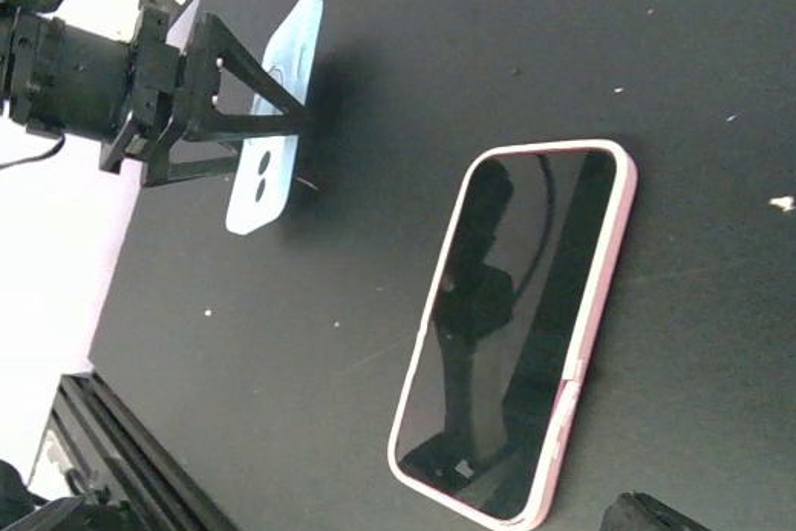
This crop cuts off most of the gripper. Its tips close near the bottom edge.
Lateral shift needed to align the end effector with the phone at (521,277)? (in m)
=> Right: 0.070 meters.
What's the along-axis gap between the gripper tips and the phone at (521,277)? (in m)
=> ~0.153 meters.
